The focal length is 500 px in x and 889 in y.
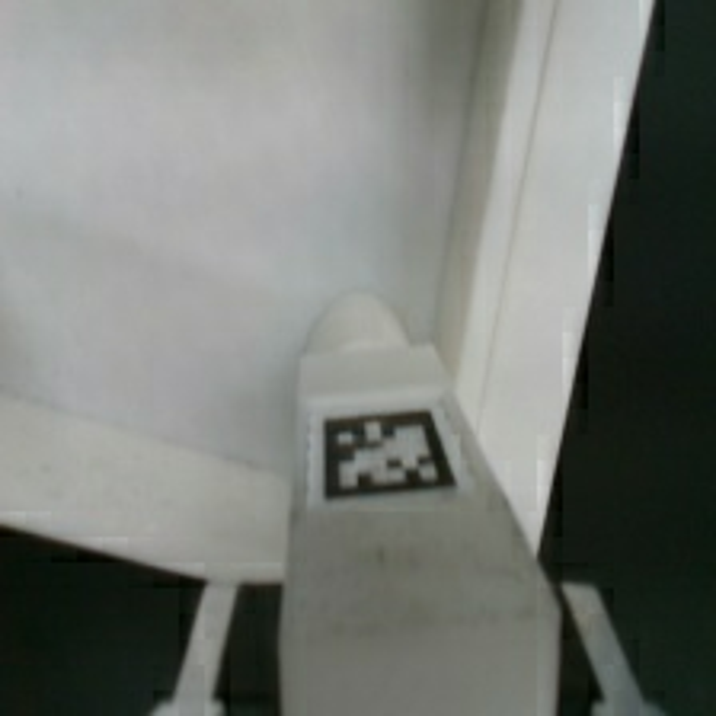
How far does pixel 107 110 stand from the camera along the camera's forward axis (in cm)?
12.9

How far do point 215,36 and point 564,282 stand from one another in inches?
3.61

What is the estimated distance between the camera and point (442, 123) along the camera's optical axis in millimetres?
136

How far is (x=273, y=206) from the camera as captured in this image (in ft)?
0.448

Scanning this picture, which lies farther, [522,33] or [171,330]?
[171,330]

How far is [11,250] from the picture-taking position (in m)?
0.134

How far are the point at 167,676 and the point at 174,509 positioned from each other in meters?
0.052

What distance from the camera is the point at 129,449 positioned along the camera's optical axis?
138mm

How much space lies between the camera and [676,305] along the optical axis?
0.497 ft

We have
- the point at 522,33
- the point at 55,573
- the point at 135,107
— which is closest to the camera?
the point at 522,33

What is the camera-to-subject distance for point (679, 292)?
15.1 cm

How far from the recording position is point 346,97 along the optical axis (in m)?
0.133

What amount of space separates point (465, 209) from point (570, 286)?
2.8 cm

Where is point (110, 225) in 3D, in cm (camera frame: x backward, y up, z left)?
(-13.4, 1.9, 6.7)

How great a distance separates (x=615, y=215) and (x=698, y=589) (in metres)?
0.082

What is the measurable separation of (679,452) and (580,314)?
67mm

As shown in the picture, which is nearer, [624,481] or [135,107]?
[135,107]

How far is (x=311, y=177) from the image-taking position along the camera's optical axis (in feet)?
0.446

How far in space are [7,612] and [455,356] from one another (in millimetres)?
141

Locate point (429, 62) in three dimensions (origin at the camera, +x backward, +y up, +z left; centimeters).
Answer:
(-13.3, 4.3, -1.8)

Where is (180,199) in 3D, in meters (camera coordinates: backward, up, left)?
(-0.134, 0.023, 0.048)

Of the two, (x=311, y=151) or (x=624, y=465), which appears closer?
(x=311, y=151)

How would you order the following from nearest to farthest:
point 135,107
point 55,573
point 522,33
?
point 522,33 → point 135,107 → point 55,573
